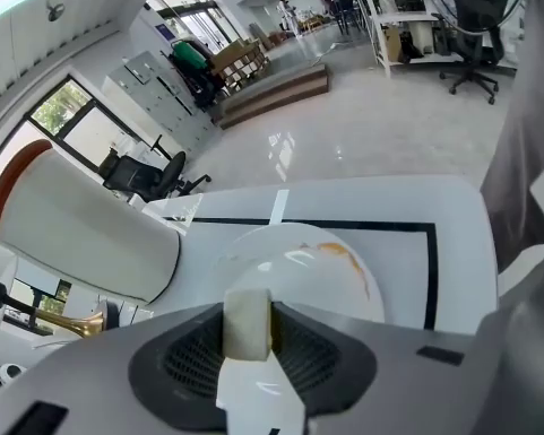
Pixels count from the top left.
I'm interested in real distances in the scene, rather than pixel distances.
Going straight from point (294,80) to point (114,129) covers two hundred ninety-four centimetres.
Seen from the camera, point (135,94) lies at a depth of one hundred sixty-nine centimetres.
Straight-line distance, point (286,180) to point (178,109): two hundred forty-four centimetres.
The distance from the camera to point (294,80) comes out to two hundred five centimetres.
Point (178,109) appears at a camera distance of two hundred thirty-four centimetres.
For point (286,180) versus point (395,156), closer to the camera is point (395,156).
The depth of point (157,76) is one hundred ninety centimetres.
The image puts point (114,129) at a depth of one hundred ninety-four centimetres.
